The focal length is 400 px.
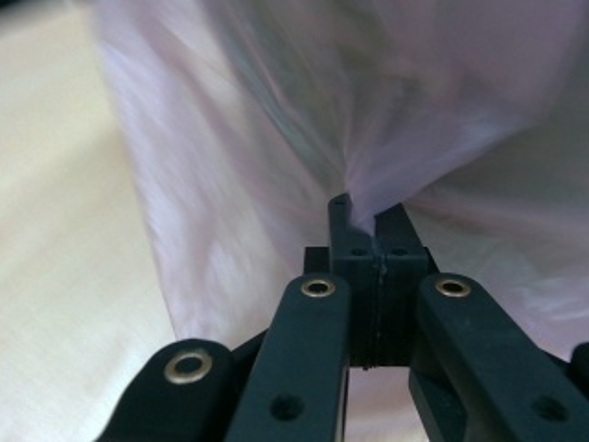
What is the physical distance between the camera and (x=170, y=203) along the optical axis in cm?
22.4

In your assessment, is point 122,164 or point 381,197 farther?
point 122,164

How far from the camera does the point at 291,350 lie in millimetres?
62

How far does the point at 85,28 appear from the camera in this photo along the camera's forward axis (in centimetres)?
39.8

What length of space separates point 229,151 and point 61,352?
0.120m

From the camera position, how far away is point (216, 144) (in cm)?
20.7

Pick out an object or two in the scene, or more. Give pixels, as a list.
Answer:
- film (453, 129)

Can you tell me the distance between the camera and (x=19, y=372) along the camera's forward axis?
0.186 meters

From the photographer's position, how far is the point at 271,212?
0.203m

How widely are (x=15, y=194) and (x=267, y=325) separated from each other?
0.600 feet

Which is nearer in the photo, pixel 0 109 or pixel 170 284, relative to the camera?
pixel 170 284

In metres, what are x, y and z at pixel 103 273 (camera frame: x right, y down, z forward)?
(-0.098, 0.027, 0.216)

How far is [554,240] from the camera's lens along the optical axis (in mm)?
171

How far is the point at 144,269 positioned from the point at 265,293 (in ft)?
0.222

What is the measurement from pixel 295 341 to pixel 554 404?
1.46 inches

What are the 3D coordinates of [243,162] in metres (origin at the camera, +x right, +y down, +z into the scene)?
(-0.025, -0.029, 0.203)

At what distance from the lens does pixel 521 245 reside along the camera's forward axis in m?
0.176

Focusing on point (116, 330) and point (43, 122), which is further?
point (43, 122)
